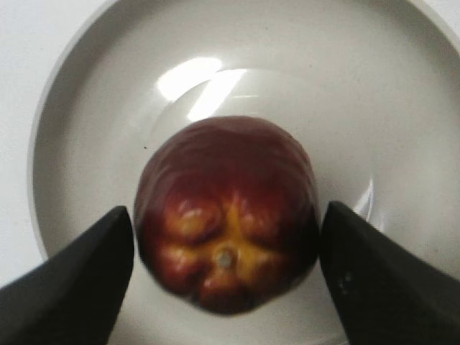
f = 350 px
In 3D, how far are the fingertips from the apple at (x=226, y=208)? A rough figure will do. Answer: My estimate: 3 centimeters.
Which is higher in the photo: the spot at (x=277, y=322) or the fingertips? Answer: The fingertips are higher in the photo.
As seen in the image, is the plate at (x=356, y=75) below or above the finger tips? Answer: The plate at (x=356, y=75) appears above the finger tips in the image.
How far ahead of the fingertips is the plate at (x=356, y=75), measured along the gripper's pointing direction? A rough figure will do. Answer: Still 6 centimeters.
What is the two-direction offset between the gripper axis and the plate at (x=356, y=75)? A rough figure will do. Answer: Go 6 centimeters right and 4 centimeters up.
